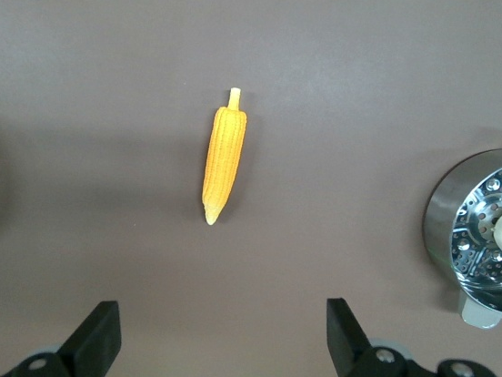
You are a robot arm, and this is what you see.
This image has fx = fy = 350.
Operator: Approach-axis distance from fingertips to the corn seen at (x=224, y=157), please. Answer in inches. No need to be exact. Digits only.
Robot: 14
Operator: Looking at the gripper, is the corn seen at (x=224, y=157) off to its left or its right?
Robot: left
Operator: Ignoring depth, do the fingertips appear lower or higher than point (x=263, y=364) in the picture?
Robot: higher
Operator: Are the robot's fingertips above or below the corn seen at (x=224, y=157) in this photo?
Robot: below
